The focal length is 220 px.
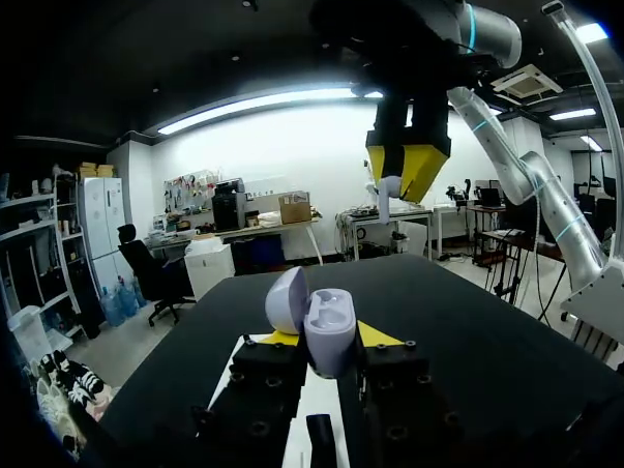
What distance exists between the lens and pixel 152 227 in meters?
3.027

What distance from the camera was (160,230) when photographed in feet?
9.574

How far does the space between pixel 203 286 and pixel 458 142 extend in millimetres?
4325

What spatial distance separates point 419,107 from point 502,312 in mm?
388

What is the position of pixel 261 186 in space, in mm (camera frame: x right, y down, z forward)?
(-742, -682, 3071)

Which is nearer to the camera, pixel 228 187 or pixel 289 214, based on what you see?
pixel 289 214

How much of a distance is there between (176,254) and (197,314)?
319.8 cm

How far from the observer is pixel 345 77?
2434 millimetres

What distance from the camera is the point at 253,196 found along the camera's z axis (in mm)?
3050

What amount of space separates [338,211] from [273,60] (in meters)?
2.381

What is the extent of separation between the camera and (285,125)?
9.809ft

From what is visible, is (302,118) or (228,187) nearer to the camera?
(228,187)

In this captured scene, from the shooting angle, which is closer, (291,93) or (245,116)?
(291,93)

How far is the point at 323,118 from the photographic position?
296.7cm

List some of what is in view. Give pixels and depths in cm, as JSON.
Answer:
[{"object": "earbud case", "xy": [320, 330], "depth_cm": 8.2}]

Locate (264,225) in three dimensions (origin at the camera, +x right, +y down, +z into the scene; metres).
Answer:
(-0.577, -0.108, 2.606)

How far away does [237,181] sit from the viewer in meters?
2.701

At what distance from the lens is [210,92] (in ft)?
7.969
